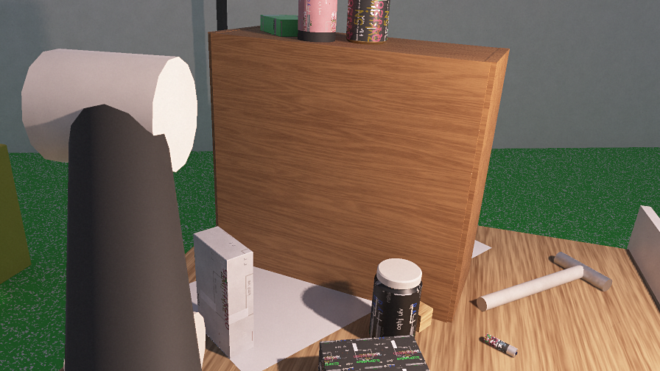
[request] Please identify which of the battery @ (501, 345) and the hammer @ (546, 283) is nearest the camera. Tell me briefly.
[reply] The battery is closest.
[request] distance from the battery @ (501, 345) to the hammer @ (546, 283)? Use millimetres. Tell me briefly.
[reply] It comes to 215 millimetres.
[request] Which has more distance from the camera: point (427, 75) or point (60, 286)? Tell me briefly.
[reply] It's point (60, 286).
[request] For point (151, 196) and the box @ (280, 24), which is farther from the camera? Tell me briefly.
[reply] The box @ (280, 24), I'd say.
[request] For this photo, is point (61, 336) or the jar @ (395, 299) closer to the camera? Tell me briefly.
[reply] The jar @ (395, 299) is the nearer one.
